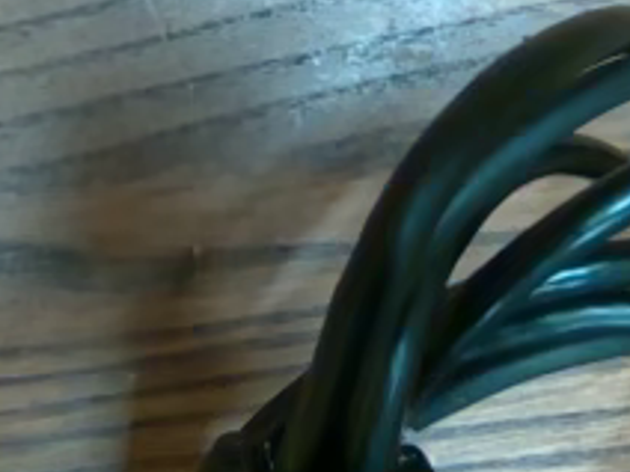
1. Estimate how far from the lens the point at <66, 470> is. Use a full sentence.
The camera sees the point at <66, 470> at a depth of 5.7 inches.
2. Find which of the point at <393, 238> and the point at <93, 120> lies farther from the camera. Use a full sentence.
Of the point at <393, 238> and the point at <93, 120>, the one with the larger depth is the point at <93, 120>.
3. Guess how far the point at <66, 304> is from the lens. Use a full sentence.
Relative to the camera, the point at <66, 304> sits at a depth of 5.6 inches.
